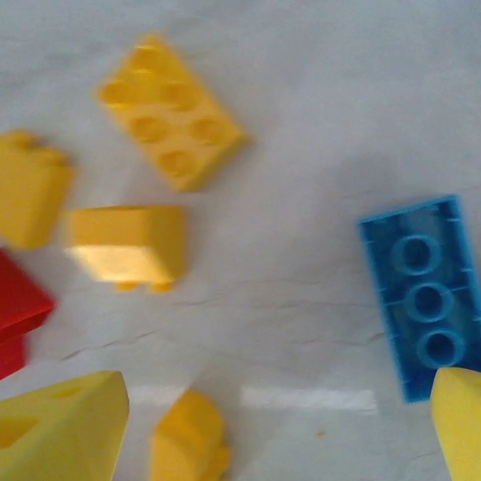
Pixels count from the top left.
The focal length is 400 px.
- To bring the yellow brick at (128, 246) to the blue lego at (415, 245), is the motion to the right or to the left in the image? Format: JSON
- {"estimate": "right"}
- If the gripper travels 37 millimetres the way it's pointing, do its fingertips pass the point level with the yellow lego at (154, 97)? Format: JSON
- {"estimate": false}
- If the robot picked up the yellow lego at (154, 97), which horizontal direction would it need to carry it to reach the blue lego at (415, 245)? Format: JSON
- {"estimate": "right"}
